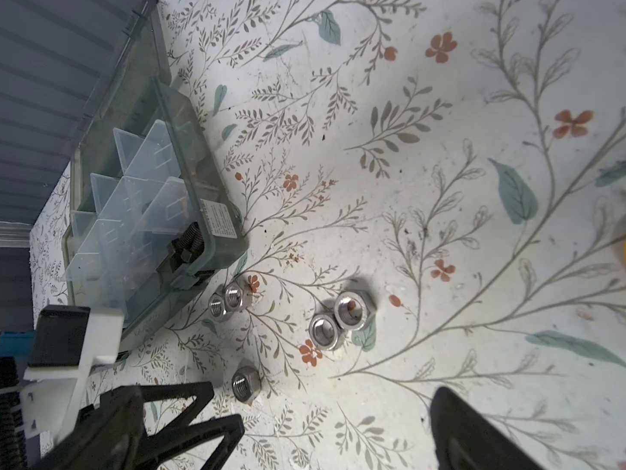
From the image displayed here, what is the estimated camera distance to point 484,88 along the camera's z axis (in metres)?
0.17

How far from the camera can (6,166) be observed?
54.2 centimetres

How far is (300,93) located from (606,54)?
0.574 feet

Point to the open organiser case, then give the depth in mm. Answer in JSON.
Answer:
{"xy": [157, 199], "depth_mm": 236}

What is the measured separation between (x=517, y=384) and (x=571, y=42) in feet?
0.52

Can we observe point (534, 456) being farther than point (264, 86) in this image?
No

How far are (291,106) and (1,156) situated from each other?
66.2cm

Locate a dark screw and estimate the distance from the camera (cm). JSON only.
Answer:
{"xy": [186, 244], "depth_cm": 28.2}

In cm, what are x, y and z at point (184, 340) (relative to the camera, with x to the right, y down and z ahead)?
(-14.2, 10.8, 30.5)

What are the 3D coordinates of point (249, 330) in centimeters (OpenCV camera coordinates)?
(-5.8, 8.0, 25.5)

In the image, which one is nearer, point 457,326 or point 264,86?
point 457,326

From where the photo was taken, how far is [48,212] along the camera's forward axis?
0.60 metres

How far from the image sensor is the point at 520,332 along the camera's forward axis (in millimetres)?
155

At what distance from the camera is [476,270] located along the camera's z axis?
0.548 feet

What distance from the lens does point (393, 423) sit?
0.18 m

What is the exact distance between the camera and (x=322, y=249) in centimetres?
22.0

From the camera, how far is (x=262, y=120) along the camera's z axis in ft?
0.85

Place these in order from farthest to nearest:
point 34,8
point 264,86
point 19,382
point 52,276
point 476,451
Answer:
point 52,276
point 34,8
point 264,86
point 19,382
point 476,451

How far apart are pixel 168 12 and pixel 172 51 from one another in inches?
2.22
